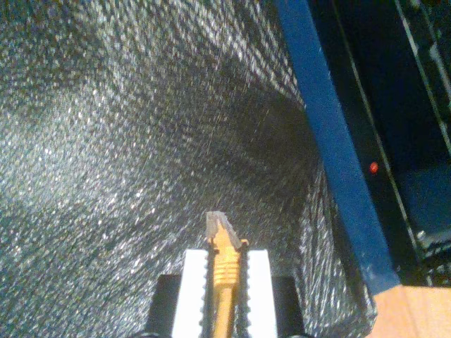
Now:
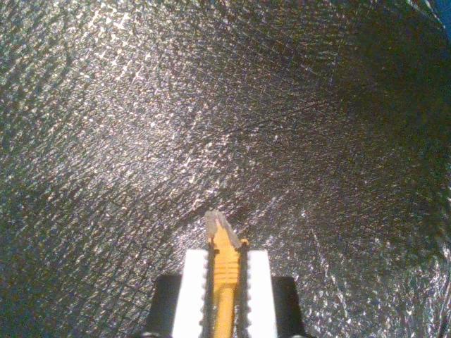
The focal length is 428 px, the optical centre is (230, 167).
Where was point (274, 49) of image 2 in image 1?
[160, 123]
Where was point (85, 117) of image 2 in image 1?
out of view
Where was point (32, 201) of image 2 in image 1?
out of view
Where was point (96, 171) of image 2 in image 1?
out of view
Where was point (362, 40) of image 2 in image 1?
[235, 117]
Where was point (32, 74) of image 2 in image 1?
out of view
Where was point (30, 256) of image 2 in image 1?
out of view
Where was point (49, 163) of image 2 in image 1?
out of view
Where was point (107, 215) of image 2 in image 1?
out of view
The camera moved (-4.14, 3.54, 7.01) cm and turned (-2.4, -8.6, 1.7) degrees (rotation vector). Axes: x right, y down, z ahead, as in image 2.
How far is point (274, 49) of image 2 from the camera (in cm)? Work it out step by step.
Match in image 1: (160, 123)
Lens distortion: small
Without the rotation = (160, 123) rotated by (2.4, 8.6, -1.7) degrees = (223, 107)
Shift in y = 107 − 49 = 58 px
Pixels from centre = 107 − 167 = -60 px
Depth = (focal length × move down − pixels from centre × move ahead) / shift = (428 × 3.54 − (-60) × 7.01) / 58 = (1515.12 − (-420.6)) / 58 = 1935.72 / 58 = 33.4 cm
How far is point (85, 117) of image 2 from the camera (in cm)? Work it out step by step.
Match in image 1: out of view, so can't triangulate
Depth ≈ 29.7 cm
